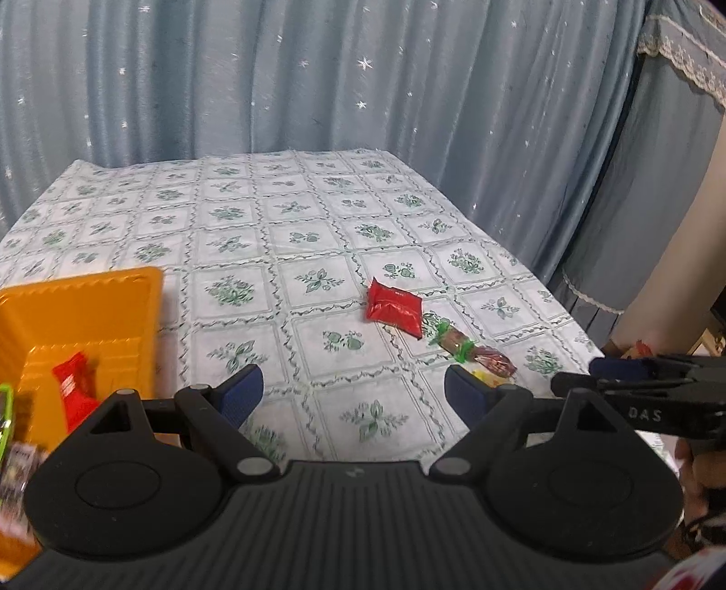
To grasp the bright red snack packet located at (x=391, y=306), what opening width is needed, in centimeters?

3.7

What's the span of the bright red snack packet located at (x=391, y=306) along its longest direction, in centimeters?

5.8

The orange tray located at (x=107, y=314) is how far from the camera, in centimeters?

26.0

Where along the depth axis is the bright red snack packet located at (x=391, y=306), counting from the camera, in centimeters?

33.4

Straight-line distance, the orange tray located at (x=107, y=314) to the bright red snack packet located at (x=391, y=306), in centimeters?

28.3

